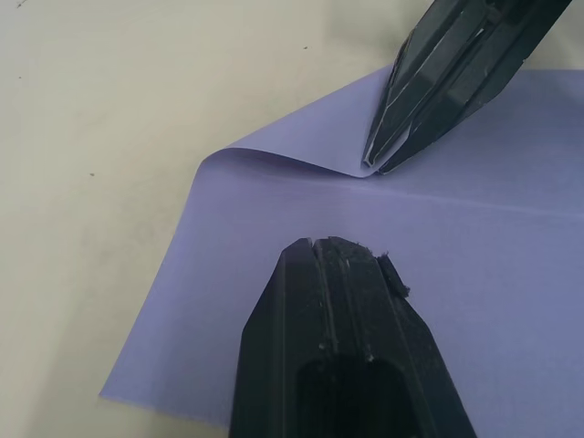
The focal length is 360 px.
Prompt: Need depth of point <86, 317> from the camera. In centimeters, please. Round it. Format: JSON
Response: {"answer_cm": 9}

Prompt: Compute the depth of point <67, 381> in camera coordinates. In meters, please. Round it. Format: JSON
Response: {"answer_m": 0.08}

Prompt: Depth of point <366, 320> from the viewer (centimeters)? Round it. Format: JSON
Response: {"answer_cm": 6}

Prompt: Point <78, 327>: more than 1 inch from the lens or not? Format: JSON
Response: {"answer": true}

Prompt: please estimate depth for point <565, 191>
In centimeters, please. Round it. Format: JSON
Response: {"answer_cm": 11}

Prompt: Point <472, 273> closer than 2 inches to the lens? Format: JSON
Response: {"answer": false}

